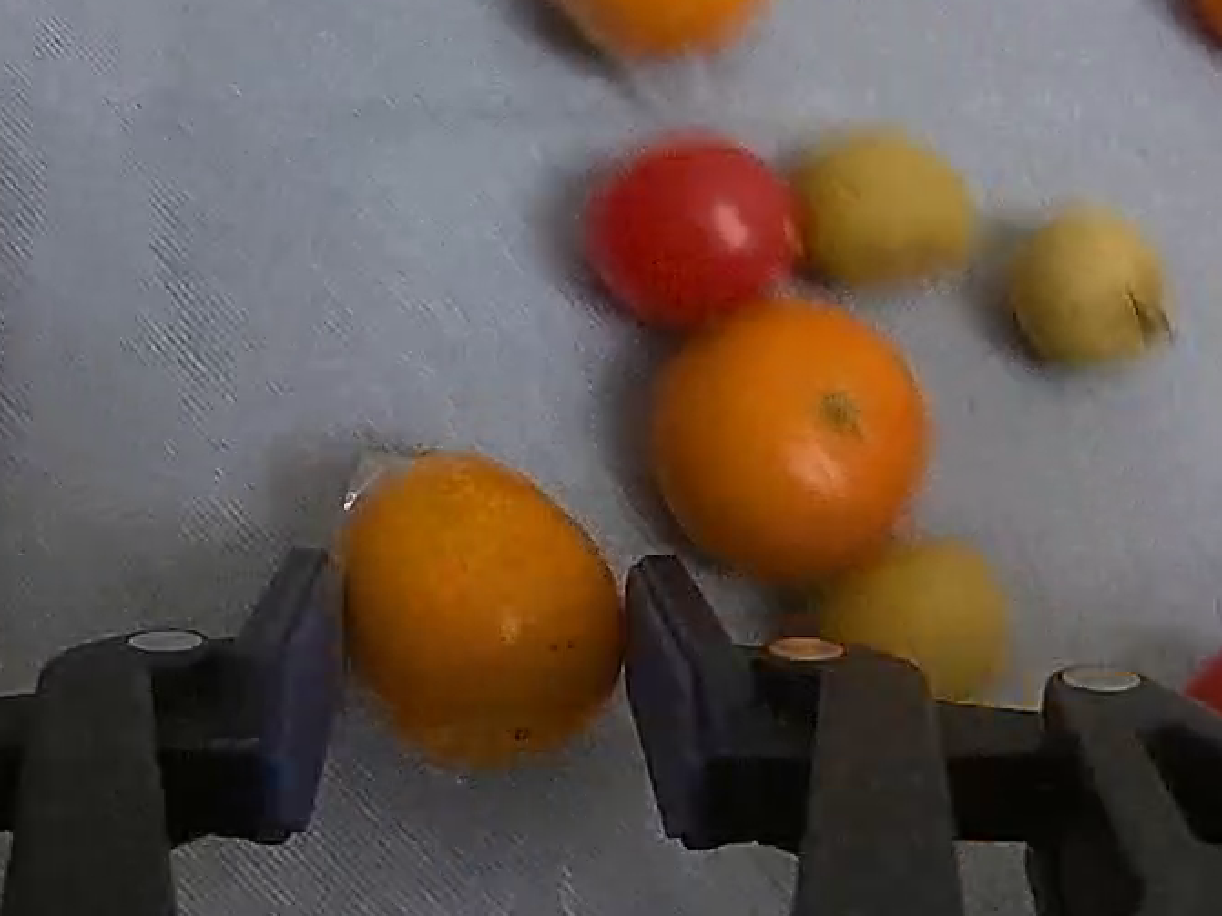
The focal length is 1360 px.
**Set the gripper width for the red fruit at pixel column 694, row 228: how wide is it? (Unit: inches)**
1.3 inches

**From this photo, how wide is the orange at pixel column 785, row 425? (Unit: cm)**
4.0 centimeters

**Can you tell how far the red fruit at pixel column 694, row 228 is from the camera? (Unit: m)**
0.199 meters

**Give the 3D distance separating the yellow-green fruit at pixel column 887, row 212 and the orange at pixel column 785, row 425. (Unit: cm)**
4.4 centimeters

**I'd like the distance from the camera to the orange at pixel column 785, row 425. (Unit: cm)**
18.5 centimeters

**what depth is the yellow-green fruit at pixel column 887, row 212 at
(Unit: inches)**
8.2 inches

